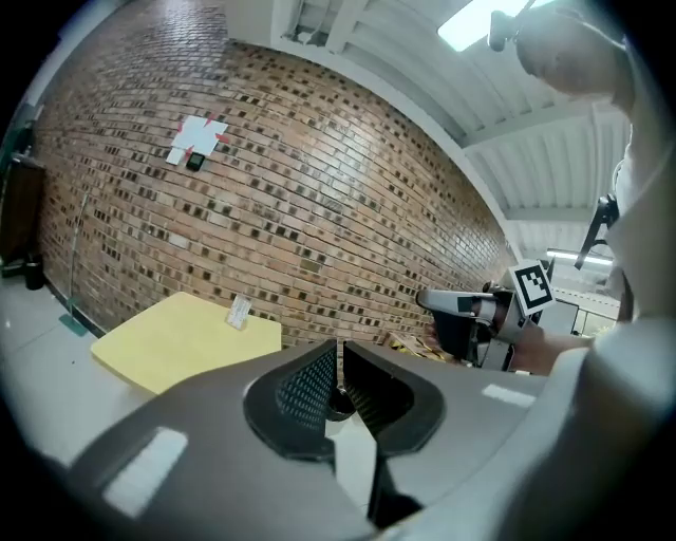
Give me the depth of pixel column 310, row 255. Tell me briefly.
It's about 34.5 inches away.
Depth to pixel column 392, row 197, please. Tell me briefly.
That's 39.2 inches.
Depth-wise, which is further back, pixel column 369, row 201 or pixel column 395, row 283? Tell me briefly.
That would be pixel column 395, row 283.
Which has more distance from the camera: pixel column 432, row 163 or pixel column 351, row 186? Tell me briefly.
Pixel column 432, row 163 is more distant.
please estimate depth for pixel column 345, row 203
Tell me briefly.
About 35.4 inches from the camera.
